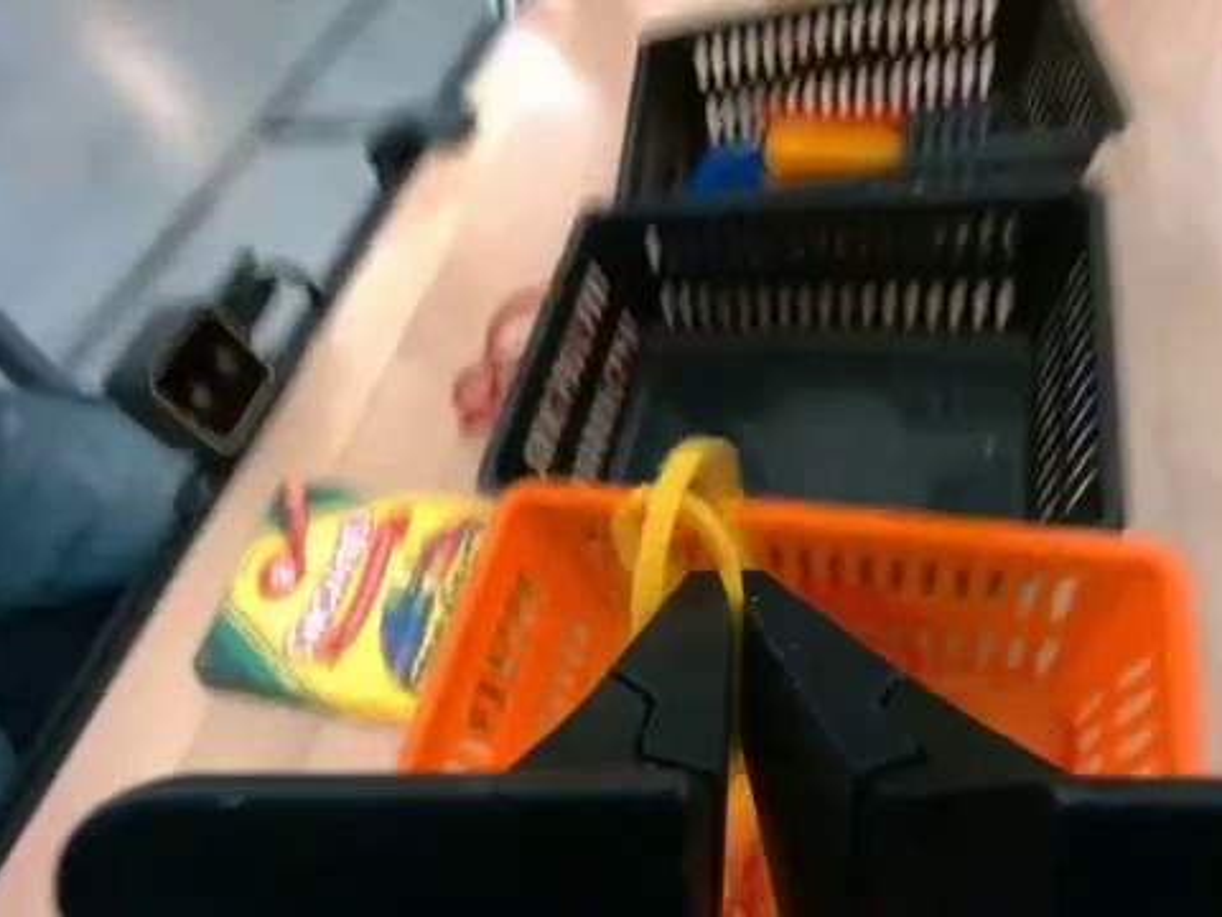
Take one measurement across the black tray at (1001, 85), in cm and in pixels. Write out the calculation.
True size ≈ 15.8 cm
Edge pixels: (629, 107), (1107, 78)
Apparent size = √((1107 - 629)² + (107 - 78)²) = 479 px
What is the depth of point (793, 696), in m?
0.074
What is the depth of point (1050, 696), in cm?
19.9
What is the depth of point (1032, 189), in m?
0.227
